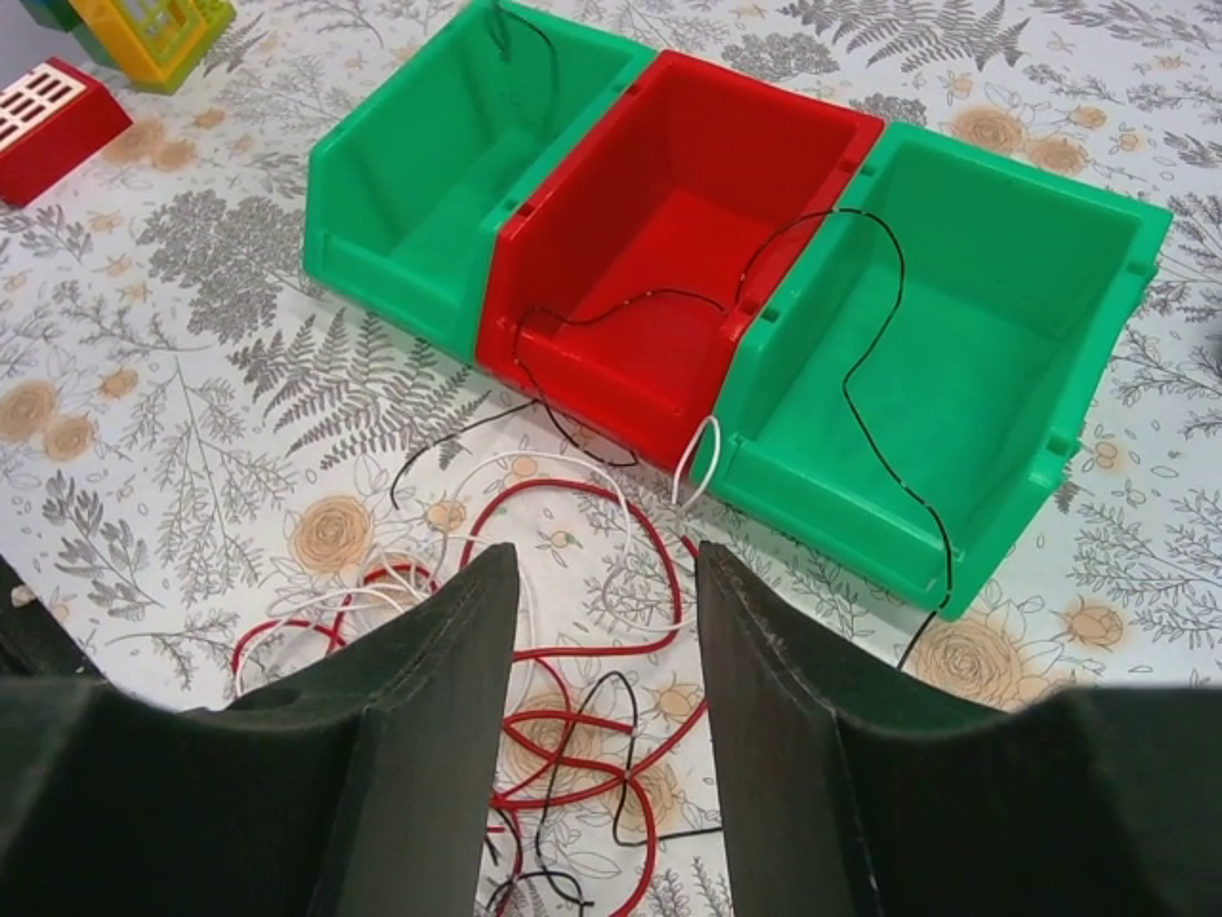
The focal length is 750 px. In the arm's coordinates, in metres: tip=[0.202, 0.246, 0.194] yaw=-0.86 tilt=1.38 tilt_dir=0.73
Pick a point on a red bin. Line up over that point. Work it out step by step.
Red bin: pixel (745, 170)
Where the gripper would land: (663, 725)
Gap right in the picture ≈ 0.055 m
Gap up in the picture ≈ 0.271 m
Picture right, in the arm's axes = (cos(yaw), sin(yaw)) = (cos(-0.86), sin(-0.86)) = (0.652, -0.758)
Picture up, in the arm's axes = (-sin(yaw), cos(yaw)) = (0.758, 0.652)
Move = gap right × picture right + gap up × picture up = 0.055 × (0.652, -0.758) + 0.271 × (0.758, 0.652) = (0.241, 0.135) m
Goal = tip + move = (0.202, 0.246) + (0.241, 0.135) = (0.443, 0.381) m
Length of the move = √(0.241² + 0.135²) = 0.276 m
Lined up already (within 0.02 m)? 0.276 ≥ 0.02, so no
